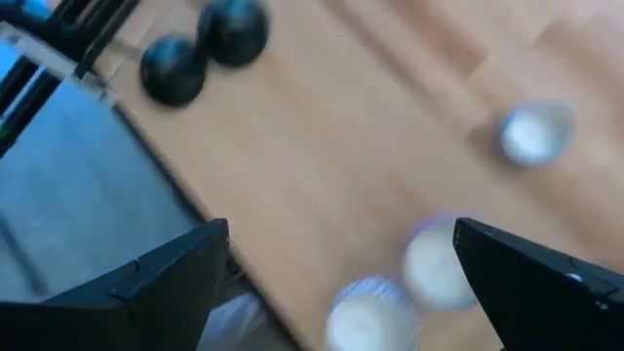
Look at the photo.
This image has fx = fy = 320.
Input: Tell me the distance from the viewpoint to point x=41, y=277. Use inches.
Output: 60.5in
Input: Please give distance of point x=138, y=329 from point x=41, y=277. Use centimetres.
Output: 204.3cm
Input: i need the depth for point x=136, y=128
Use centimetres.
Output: 30.6cm
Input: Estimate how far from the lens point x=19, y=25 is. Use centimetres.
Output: 42.7cm
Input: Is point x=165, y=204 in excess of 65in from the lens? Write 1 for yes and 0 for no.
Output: 0
